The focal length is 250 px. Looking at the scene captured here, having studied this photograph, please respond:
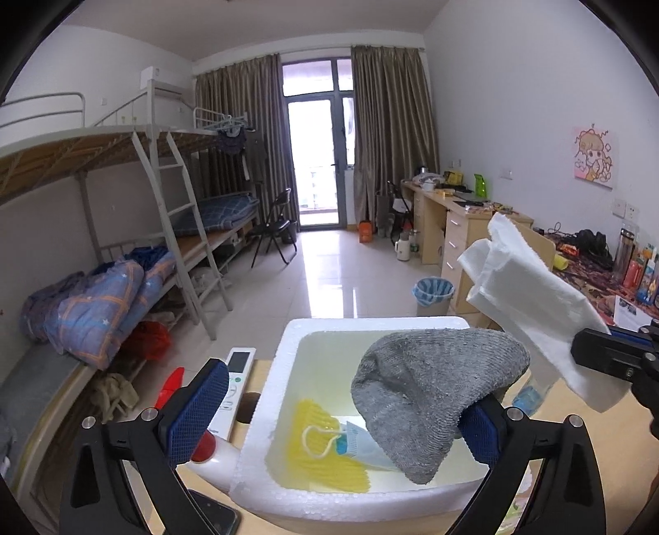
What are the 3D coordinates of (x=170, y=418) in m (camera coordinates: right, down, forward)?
(-0.056, 0.046, 0.066)

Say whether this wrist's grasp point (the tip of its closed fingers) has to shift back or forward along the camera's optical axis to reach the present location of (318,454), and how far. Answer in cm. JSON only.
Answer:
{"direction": "forward", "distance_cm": 4.1}

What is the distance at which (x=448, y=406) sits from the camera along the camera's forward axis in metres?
0.076

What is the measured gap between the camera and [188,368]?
1.325m

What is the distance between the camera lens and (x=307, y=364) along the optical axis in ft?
0.706

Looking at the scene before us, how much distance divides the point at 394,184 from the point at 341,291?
5.926 feet

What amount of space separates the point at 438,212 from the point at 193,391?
2376mm

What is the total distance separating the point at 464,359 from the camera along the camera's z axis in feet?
0.258

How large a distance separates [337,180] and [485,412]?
357.9cm

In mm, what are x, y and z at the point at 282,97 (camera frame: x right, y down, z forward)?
(-656, -2532, 2657)

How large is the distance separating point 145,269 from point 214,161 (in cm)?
249.2

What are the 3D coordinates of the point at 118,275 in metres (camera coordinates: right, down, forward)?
(-1.078, -0.057, 0.948)

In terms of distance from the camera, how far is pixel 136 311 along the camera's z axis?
1.022m

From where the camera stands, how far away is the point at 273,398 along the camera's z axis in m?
0.159

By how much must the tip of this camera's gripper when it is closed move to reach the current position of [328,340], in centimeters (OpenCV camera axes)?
(-0.2, 1.5, 9.6)

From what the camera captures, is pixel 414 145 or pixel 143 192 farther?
pixel 414 145

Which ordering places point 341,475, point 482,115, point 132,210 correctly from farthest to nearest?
point 132,210 → point 482,115 → point 341,475

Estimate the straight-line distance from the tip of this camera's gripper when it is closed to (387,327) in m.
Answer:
0.104

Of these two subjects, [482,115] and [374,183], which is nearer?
[482,115]

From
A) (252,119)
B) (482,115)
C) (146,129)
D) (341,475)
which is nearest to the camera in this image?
(341,475)

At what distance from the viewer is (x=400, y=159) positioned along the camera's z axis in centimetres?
294.0

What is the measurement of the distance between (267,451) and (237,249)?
114.83 inches

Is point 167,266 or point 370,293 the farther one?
point 370,293

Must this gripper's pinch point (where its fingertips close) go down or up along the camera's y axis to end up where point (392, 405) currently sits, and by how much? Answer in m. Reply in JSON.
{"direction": "down", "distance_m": 0.020}

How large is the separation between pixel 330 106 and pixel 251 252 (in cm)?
225.9

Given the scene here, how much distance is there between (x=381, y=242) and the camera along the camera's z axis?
3.015 meters

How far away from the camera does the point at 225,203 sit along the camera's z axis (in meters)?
2.875
